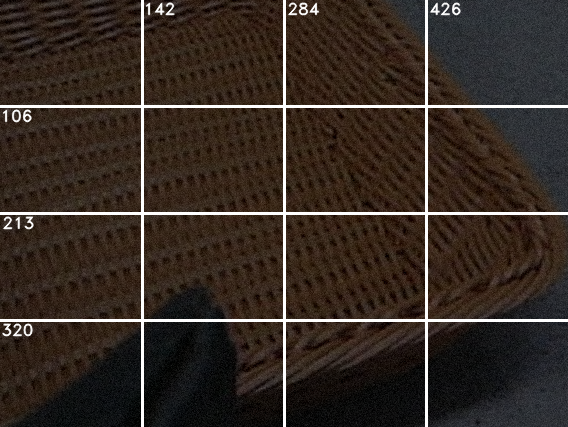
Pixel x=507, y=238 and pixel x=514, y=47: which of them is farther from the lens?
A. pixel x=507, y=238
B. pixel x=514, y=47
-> B. pixel x=514, y=47
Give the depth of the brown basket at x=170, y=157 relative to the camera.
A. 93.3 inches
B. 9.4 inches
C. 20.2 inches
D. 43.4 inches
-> C. 20.2 inches
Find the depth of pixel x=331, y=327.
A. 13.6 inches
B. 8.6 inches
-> A. 13.6 inches
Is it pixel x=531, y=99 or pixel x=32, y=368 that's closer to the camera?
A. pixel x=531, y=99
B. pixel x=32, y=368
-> B. pixel x=32, y=368
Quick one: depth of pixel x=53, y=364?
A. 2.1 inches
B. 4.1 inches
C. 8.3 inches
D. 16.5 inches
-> D. 16.5 inches
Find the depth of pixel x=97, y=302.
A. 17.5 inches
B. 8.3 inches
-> A. 17.5 inches
